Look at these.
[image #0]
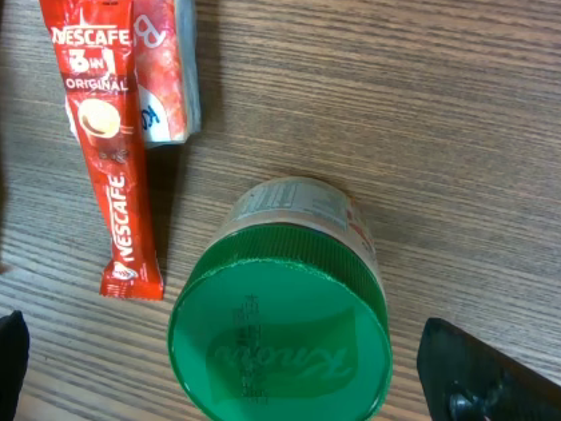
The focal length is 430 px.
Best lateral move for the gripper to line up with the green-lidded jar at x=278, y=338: right.
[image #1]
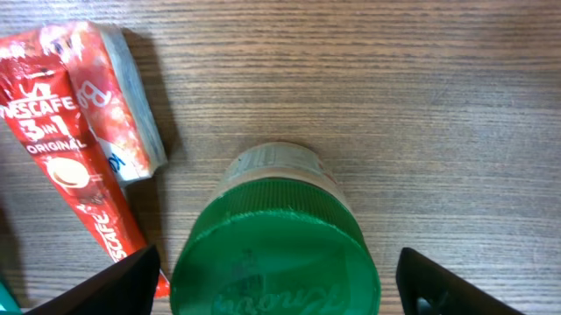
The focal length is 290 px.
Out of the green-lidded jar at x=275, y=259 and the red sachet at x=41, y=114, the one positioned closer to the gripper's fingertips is the green-lidded jar.
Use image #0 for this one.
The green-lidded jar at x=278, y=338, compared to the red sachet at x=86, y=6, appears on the right side in the image.
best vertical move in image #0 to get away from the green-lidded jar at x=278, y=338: up
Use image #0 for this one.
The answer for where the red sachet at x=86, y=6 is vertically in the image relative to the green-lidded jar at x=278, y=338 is up.
